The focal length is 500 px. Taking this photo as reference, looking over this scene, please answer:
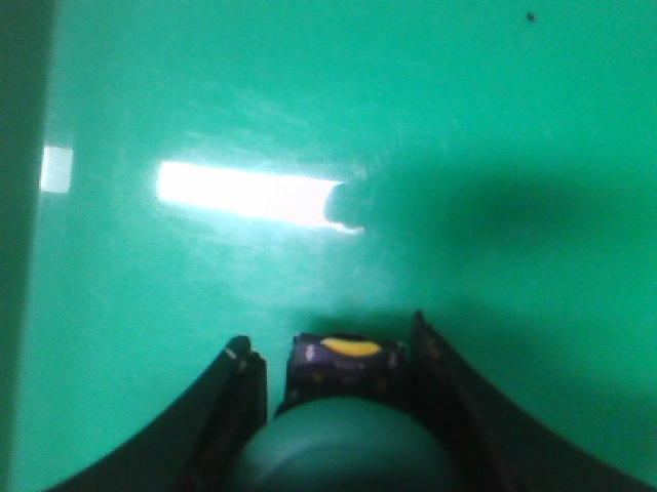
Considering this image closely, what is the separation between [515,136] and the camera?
5.92 inches

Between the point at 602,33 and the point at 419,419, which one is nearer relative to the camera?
the point at 419,419

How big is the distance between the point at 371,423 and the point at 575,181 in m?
0.104

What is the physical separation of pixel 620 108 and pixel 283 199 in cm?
10.2

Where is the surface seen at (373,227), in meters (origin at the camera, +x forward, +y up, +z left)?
(0.157, 0.002, -0.015)

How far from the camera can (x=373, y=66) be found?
155 millimetres

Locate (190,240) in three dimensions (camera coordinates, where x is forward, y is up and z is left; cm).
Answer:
(16.4, -0.2, 4.4)

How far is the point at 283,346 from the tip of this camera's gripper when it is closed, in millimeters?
48

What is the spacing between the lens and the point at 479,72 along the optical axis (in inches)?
5.94

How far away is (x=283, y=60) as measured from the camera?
15.8 cm

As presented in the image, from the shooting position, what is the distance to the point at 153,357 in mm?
166

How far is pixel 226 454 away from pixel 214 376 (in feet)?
0.045

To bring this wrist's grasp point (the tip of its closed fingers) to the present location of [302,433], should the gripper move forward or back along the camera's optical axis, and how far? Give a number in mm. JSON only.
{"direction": "back", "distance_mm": 35}

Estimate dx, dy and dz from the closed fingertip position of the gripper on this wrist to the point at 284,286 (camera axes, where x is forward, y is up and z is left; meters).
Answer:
(0.044, 0.015, 0.016)

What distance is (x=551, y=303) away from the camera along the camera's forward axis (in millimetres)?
151

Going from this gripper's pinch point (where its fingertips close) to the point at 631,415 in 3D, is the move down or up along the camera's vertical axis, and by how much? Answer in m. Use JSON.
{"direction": "down", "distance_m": 0.021}

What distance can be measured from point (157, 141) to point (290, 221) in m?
0.050

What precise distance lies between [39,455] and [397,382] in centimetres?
12.8

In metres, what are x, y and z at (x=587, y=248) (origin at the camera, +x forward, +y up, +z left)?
(0.149, -0.004, -0.077)

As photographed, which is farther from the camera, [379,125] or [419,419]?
[379,125]

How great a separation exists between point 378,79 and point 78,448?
15.2 cm

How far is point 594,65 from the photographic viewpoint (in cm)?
14.7

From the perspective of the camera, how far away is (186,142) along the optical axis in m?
0.163

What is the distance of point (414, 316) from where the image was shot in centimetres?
15.6

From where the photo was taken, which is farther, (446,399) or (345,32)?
(345,32)
